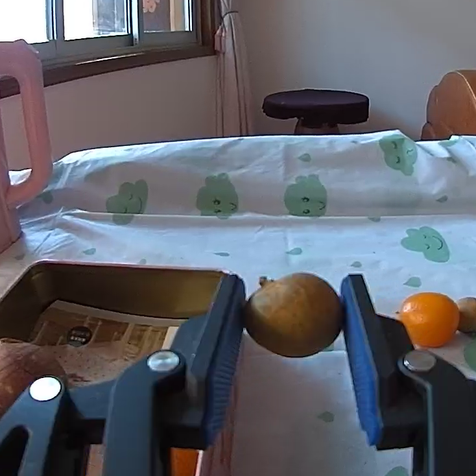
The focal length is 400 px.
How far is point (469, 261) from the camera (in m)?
0.318
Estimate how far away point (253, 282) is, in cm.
29.3
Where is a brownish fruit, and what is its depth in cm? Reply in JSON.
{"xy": [473, 311], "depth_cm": 23.1}
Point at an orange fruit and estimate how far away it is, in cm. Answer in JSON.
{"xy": [430, 317], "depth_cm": 22.2}
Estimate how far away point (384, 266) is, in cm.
31.4
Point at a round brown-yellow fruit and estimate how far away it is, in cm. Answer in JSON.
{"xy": [294, 314], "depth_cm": 10.4}
